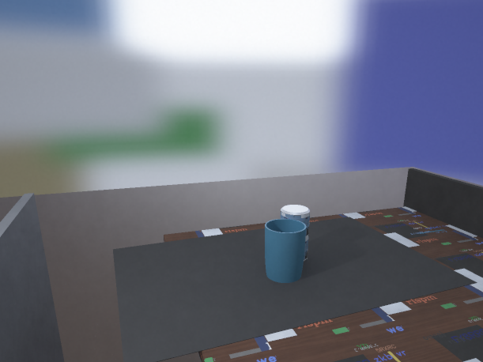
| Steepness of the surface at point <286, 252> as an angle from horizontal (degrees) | 89 |
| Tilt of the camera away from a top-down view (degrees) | 76 |
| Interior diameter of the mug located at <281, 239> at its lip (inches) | 3.1 |
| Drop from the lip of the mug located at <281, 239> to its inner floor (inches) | 4.3 |
